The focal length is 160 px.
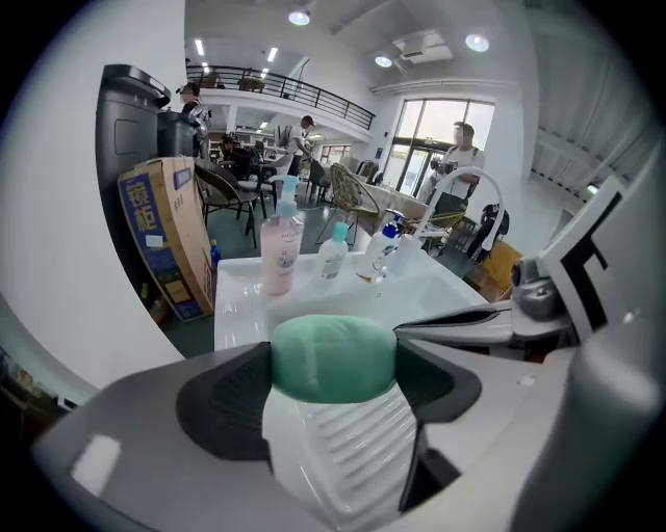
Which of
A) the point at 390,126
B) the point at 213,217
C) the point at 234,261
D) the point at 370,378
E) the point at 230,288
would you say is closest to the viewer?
the point at 370,378

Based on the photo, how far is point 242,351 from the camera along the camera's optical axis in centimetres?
6.3

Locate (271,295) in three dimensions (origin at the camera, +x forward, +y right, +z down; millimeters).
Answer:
(267, -113, 53)

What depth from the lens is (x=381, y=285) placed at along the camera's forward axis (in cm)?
39.7

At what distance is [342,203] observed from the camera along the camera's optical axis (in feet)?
4.049

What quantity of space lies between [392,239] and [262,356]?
1.099 ft

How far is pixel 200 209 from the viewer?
0.807m

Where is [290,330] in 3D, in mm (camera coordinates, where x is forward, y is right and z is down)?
(85, -25, 38)

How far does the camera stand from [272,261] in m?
0.223

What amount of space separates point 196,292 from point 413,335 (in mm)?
787

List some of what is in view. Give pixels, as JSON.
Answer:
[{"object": "cardboard box", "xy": [167, 239]}, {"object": "white ribbed soap dish", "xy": [339, 456]}]

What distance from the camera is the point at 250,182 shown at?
1.329 metres

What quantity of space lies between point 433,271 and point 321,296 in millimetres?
465

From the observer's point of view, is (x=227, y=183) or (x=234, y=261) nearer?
(x=234, y=261)

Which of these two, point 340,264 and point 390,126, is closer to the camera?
point 340,264

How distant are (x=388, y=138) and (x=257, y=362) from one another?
7.237m

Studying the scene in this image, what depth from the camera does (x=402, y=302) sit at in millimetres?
503

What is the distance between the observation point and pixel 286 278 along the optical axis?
0.260 metres
